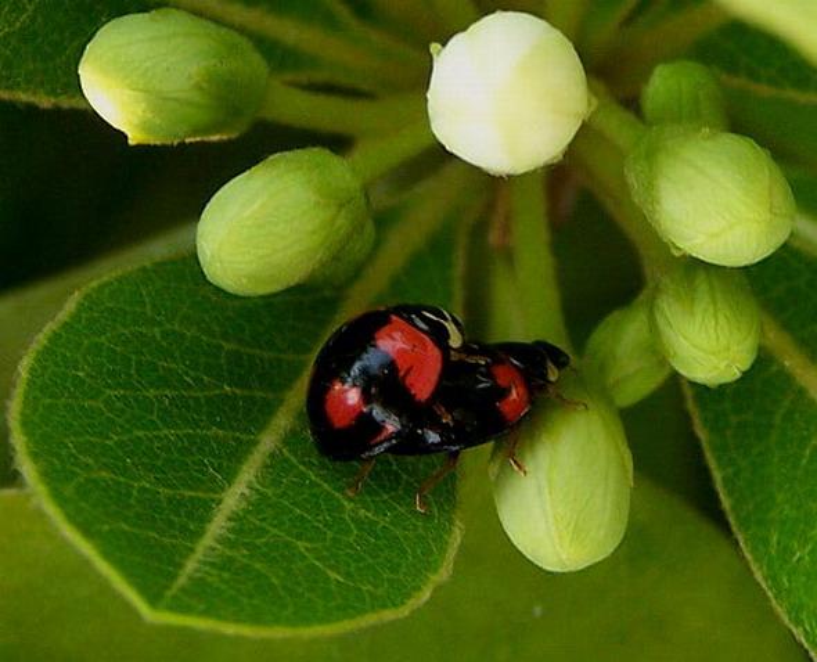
The green flower bud at (567, 482) has a depth from the camera of 3.6 inches.
From the mating ladybug pair at (420, 388) to the green leaf at (233, 441) it is 0.3 inches.
Seen from the camera, the green leaf at (233, 441) lies at a depth of 3.7 inches.
A grasp on the green leaf at (233, 441) requires a jaw opening of about 0.6 inches.
